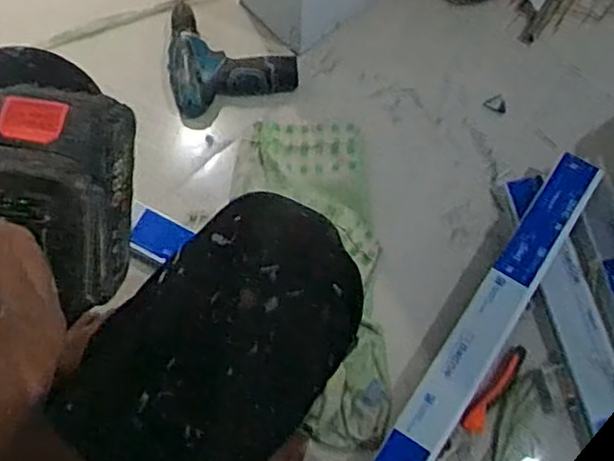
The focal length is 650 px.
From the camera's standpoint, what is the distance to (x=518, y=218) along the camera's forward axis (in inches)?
33.80

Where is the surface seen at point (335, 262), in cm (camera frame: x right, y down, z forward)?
(2.2, 2.4, 49.5)

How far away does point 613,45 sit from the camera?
1.003 m

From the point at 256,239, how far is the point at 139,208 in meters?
0.472

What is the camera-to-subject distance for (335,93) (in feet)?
3.417

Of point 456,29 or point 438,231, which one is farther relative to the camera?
point 456,29

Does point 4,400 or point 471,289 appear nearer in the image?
point 4,400

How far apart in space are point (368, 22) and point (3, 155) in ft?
2.739

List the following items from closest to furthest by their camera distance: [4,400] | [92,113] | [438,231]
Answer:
1. [4,400]
2. [92,113]
3. [438,231]

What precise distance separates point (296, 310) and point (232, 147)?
1.775 feet

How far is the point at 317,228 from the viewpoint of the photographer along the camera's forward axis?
0.504 metres

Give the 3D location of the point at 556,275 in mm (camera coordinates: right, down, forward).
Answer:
(316, 57, 822)

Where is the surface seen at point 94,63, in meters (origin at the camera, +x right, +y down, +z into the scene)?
(-0.331, -0.261, 1.010)

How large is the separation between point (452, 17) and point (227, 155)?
0.439m

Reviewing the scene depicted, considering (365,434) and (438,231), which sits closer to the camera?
(365,434)

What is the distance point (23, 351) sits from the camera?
0.793 ft

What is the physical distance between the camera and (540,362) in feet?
2.701

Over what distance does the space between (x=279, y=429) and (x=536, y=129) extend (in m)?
0.665

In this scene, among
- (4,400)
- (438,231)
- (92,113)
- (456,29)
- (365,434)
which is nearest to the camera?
(4,400)

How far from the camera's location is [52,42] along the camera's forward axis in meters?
1.010

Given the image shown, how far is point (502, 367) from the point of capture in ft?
2.649

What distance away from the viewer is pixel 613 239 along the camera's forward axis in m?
0.809

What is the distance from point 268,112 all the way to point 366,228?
9.62 inches
